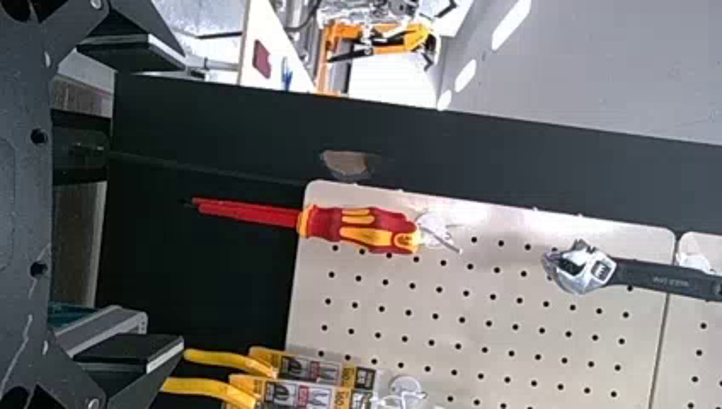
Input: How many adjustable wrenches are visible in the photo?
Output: There is one adjustable wrench visible.
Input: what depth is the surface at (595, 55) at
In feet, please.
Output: about 6.7 ft
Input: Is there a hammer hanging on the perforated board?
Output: No, there is not.
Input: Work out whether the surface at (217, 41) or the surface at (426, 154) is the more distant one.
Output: the surface at (217, 41)
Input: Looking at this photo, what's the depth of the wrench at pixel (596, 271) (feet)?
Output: about 1.0 ft
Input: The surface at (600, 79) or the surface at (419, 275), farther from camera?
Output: the surface at (600, 79)
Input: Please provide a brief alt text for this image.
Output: Hand tools on a pegboard, viewed beside a robotic gripper
